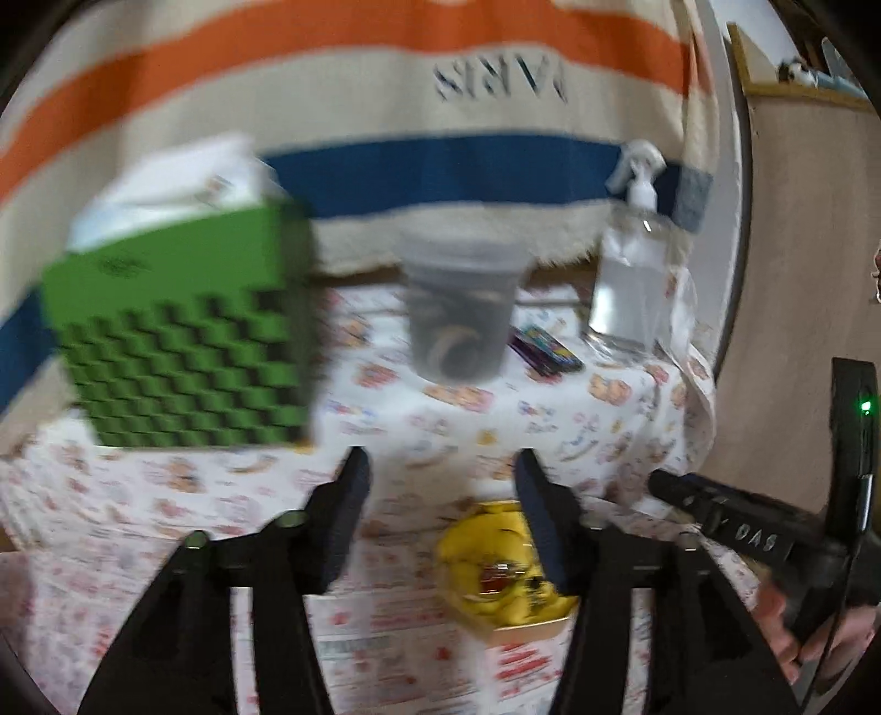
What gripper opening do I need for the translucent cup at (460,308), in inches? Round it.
Around 3 in.
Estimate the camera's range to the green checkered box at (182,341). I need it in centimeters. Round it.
Around 14 cm.
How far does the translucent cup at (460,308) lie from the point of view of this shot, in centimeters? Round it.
Around 22 cm.
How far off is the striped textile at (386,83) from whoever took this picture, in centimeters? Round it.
Around 19 cm.
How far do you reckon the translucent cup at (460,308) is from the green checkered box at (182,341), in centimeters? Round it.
Around 17 cm.
